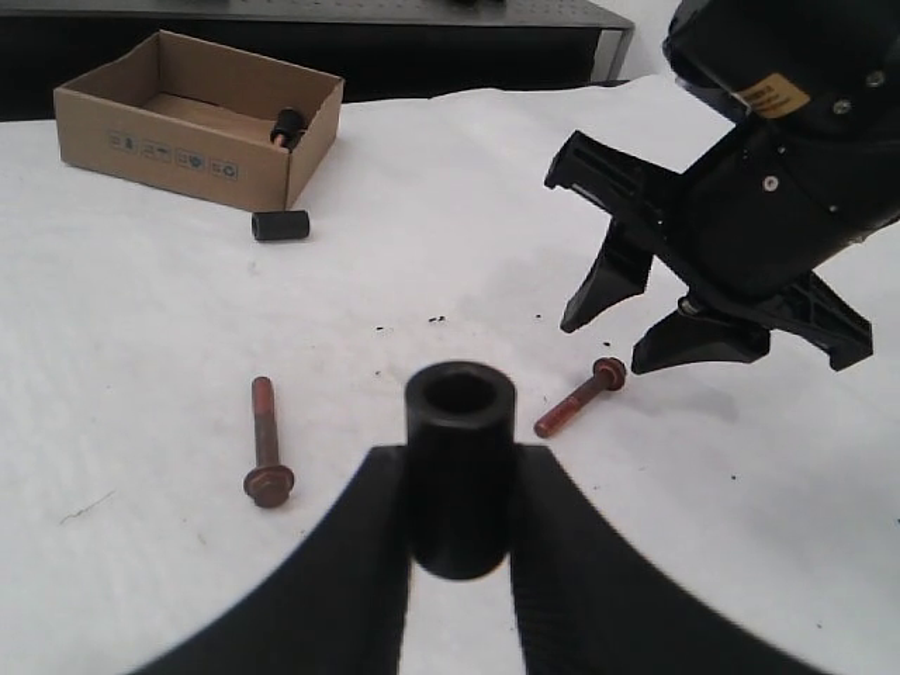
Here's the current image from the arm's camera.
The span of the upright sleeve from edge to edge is 0.017 m.
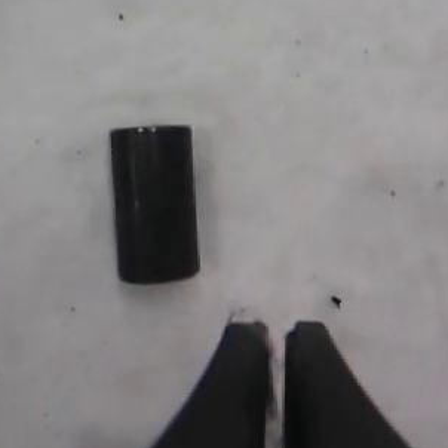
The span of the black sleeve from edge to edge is 0.018 m.
